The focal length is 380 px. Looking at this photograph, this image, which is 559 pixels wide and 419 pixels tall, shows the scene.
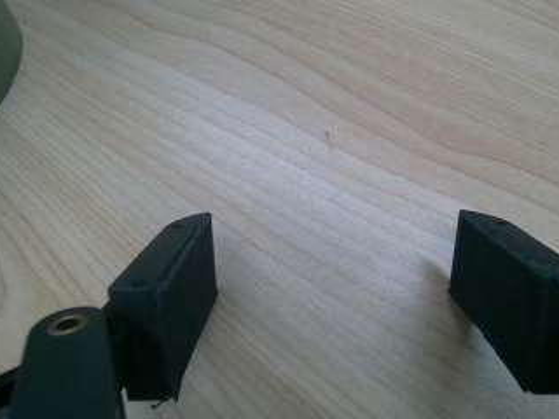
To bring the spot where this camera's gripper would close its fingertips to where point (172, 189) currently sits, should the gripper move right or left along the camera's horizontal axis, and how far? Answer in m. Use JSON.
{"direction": "left", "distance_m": 0.050}

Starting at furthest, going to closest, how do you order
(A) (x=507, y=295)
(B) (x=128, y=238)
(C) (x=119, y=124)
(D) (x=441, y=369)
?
(C) (x=119, y=124)
(B) (x=128, y=238)
(D) (x=441, y=369)
(A) (x=507, y=295)

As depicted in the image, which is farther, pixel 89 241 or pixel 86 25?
pixel 86 25

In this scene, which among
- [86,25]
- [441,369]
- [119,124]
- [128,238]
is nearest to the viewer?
[441,369]

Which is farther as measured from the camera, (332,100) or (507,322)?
(332,100)

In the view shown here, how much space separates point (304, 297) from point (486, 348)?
0.159 feet

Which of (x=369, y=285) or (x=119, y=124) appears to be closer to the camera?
(x=369, y=285)

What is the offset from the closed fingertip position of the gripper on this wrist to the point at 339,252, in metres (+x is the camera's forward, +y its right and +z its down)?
(-0.002, 0.002, 0.006)

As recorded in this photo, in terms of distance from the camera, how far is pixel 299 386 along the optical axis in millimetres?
92

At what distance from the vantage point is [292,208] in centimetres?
11.8

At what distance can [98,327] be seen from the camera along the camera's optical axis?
0.06m

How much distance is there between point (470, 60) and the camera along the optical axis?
0.486 ft

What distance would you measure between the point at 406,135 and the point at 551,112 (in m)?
0.06

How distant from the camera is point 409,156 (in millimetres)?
125

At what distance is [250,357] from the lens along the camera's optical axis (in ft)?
0.32

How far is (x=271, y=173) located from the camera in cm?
12.5

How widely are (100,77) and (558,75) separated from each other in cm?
18.0

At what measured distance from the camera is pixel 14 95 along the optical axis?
0.492ft

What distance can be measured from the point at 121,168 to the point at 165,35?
70 mm

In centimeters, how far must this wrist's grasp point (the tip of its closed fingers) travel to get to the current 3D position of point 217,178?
4.2

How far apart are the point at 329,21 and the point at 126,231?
12.2 cm

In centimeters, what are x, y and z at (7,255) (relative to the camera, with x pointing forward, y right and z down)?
(11.5, -7.9, 1.3)

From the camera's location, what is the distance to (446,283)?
103 millimetres

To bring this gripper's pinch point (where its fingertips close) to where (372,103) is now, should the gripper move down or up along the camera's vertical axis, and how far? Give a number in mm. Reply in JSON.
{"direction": "up", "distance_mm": 46}

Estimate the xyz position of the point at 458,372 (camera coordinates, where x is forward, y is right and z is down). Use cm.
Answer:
(9.1, 4.5, 4.1)

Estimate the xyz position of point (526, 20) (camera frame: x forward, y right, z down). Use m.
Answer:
(0.160, 0.109, -0.084)

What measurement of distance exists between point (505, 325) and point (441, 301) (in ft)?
0.10
